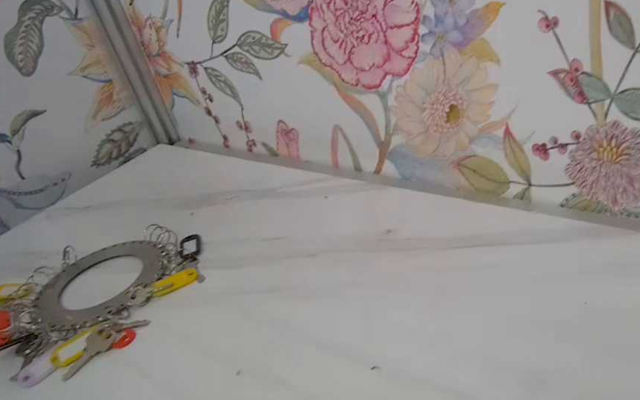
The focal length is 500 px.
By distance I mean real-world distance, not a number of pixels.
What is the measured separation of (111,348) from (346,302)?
0.217 m

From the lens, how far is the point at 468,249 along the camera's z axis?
46.8cm

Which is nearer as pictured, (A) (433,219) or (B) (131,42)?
(A) (433,219)

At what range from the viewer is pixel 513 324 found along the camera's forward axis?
37.4 centimetres

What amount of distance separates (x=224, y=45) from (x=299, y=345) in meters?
0.475

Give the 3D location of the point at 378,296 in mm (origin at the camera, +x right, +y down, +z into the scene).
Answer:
(55, 83, 447)

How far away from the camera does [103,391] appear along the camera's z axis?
1.453ft

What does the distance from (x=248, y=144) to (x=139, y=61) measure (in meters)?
0.218

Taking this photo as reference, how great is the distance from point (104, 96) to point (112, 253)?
34.5cm

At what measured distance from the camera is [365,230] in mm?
540

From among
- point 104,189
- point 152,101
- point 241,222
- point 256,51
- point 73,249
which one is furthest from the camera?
point 152,101

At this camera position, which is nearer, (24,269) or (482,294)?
(482,294)

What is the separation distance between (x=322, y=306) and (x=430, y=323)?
4.14 inches

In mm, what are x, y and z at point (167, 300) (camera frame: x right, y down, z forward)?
(-145, 96, 528)

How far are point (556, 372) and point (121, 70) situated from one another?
810 mm

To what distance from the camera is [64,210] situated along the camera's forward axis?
0.772 meters

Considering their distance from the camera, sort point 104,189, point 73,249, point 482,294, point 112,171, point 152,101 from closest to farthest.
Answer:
point 482,294, point 73,249, point 104,189, point 112,171, point 152,101

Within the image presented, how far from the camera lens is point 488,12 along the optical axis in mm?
495

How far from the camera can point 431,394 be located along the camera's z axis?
342mm

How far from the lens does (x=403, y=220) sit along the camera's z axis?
537 millimetres

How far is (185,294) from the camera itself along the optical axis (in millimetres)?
530

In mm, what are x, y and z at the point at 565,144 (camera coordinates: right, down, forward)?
(256, -55, 494)

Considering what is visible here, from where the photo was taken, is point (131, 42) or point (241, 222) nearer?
point (241, 222)
